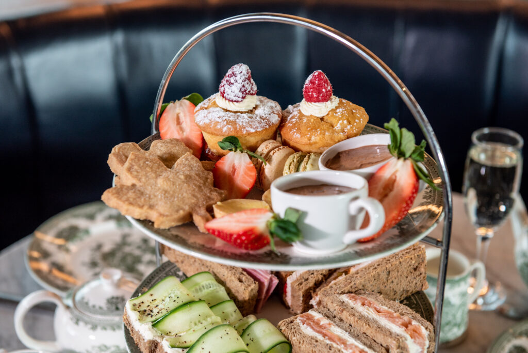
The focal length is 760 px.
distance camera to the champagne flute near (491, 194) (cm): 76
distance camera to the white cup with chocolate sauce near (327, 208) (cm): 45
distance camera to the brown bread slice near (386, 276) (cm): 58
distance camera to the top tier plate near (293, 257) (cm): 46
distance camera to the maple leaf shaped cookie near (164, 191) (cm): 50
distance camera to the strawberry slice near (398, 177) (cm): 49
